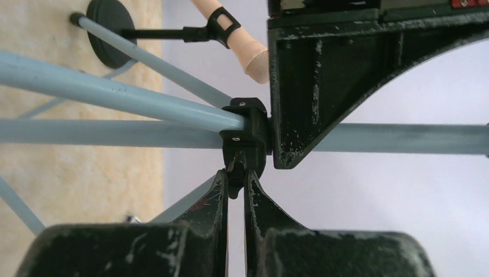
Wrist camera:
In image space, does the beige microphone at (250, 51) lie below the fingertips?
no

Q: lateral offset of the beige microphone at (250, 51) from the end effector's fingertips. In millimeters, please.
13 right

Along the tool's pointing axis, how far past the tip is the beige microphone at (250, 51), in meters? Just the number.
0.242

